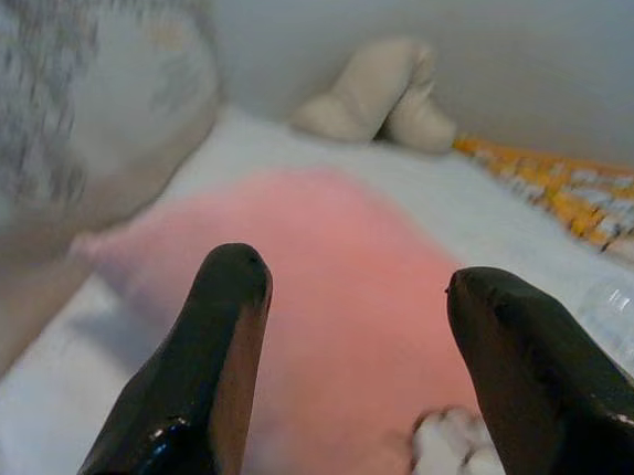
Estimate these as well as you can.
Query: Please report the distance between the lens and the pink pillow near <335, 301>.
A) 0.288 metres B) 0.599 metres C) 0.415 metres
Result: A) 0.288 metres
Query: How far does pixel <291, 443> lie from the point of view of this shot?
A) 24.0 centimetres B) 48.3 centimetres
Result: A) 24.0 centimetres
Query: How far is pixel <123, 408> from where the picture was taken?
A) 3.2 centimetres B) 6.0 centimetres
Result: B) 6.0 centimetres
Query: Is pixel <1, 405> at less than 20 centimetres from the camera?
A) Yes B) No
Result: B) No
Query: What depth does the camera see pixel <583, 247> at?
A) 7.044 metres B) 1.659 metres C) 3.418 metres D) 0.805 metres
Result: D) 0.805 metres
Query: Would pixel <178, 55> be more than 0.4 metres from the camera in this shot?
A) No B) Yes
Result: B) Yes
